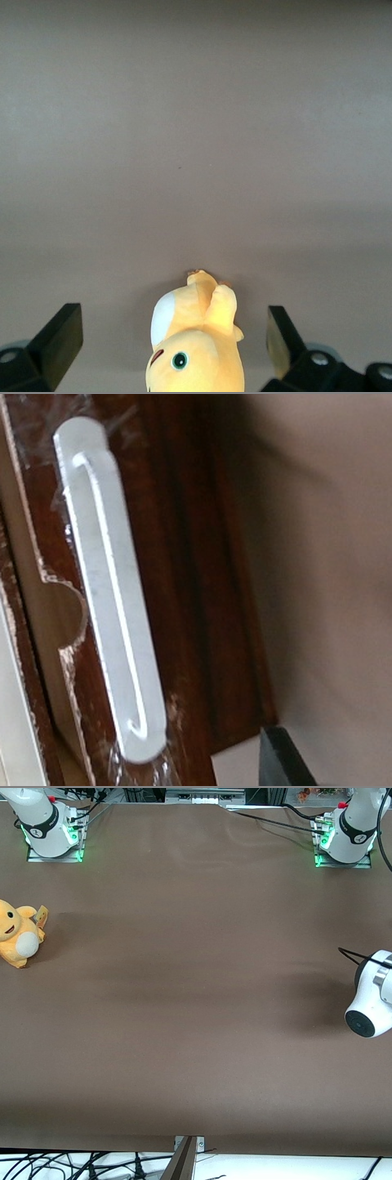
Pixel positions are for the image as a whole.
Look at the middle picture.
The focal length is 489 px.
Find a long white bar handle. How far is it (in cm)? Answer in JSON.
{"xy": [114, 609], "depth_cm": 28.5}
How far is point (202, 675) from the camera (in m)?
0.411
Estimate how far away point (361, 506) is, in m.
0.301
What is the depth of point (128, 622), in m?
0.268
